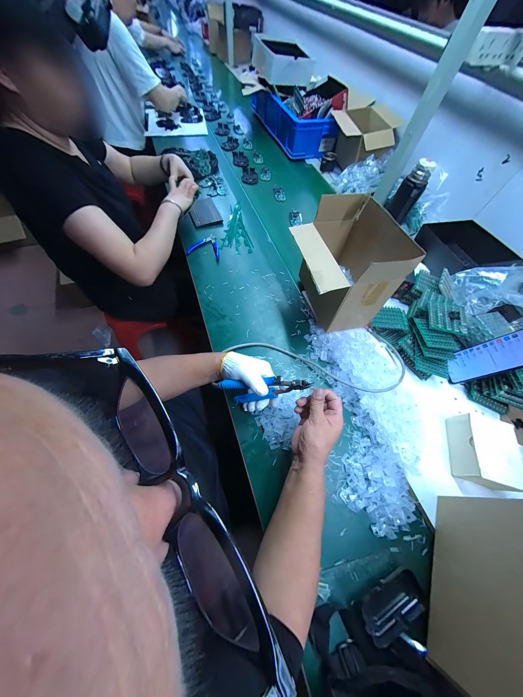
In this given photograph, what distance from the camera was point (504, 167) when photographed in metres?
0.678

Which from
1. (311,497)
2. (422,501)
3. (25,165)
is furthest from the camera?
(25,165)

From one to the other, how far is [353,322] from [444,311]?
216mm

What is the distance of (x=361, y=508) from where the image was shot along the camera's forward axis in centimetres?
41.8

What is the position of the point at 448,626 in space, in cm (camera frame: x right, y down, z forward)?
(27.6, 41.1, 32.5)

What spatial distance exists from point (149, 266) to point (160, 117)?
109.5 cm

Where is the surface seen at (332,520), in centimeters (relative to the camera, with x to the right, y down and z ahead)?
(13.4, 32.4, 41.4)

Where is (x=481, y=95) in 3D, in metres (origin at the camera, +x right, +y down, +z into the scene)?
(0.671, -0.770, 0.669)

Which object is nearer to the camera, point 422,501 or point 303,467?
point 303,467

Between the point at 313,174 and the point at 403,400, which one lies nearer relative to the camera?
the point at 403,400

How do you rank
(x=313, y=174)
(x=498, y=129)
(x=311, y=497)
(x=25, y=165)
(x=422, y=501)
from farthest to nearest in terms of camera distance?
(x=313, y=174) > (x=498, y=129) > (x=25, y=165) > (x=422, y=501) > (x=311, y=497)

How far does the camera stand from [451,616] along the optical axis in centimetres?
32.6

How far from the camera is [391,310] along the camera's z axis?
0.605m

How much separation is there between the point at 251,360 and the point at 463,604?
48.6 cm

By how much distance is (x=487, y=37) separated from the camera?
51.5 centimetres

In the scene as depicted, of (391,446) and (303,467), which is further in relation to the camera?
(391,446)

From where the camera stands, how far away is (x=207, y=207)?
0.796 m

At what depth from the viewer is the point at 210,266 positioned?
698 millimetres

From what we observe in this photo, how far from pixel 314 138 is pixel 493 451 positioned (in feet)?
4.368

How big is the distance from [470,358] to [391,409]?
0.247m

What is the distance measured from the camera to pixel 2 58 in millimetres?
375

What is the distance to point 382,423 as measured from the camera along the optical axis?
0.464 meters

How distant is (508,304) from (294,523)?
0.679 metres
